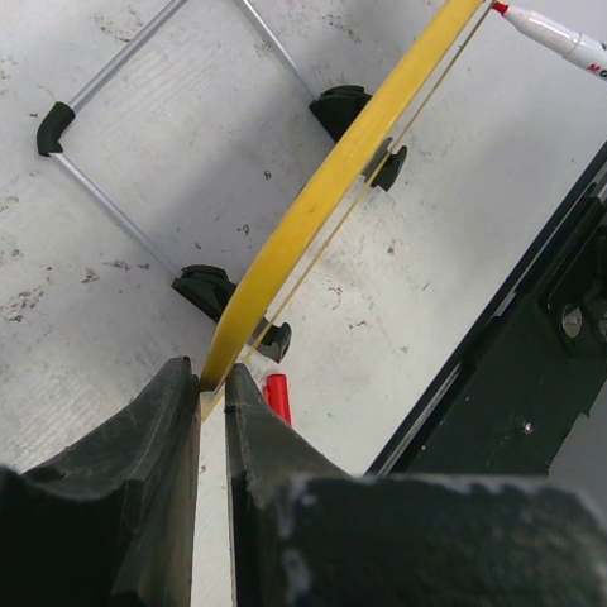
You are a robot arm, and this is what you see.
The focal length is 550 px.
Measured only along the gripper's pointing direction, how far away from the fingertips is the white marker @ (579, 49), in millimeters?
124 mm
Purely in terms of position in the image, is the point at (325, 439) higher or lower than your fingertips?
lower
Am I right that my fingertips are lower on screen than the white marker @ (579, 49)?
yes
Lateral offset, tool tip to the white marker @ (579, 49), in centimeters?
13.5 cm to the right
